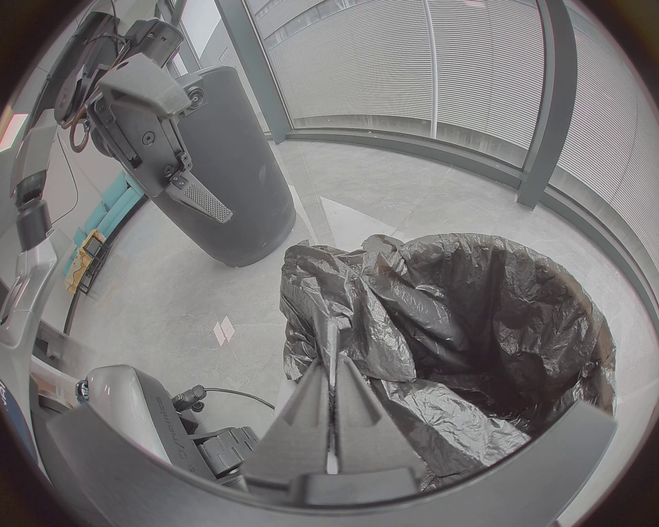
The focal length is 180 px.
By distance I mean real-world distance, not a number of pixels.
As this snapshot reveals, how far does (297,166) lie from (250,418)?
0.947 m

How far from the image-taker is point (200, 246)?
1.382 ft

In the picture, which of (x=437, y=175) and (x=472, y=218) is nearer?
(x=472, y=218)

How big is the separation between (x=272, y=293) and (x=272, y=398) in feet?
0.743

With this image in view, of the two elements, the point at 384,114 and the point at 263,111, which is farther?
the point at 263,111

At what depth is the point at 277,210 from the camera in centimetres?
43.1

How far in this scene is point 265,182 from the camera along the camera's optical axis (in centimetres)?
37.0

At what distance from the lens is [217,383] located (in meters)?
0.308

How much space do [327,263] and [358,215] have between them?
0.428 m

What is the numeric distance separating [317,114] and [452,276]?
1226mm

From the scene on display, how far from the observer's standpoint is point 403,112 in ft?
1.891

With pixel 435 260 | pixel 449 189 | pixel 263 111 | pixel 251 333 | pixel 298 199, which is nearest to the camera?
pixel 435 260

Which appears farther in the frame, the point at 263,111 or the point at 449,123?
the point at 263,111

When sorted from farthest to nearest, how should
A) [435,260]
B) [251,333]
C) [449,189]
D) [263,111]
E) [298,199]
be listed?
[263,111] → [298,199] → [449,189] → [251,333] → [435,260]

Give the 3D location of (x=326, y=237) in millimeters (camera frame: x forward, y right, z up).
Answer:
(471, -8, 71)

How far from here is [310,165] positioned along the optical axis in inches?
30.20

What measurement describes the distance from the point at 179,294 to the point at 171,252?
1.140 ft

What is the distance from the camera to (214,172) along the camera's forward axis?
10.72 inches

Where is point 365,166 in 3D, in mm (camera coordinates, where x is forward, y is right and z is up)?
(646, 143, 389)

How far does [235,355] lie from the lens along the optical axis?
0.338 m

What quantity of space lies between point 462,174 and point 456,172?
0.073 ft

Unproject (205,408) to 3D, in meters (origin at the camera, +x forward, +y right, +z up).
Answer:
(0.274, -0.276, -0.320)

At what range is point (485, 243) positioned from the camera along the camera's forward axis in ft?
0.285
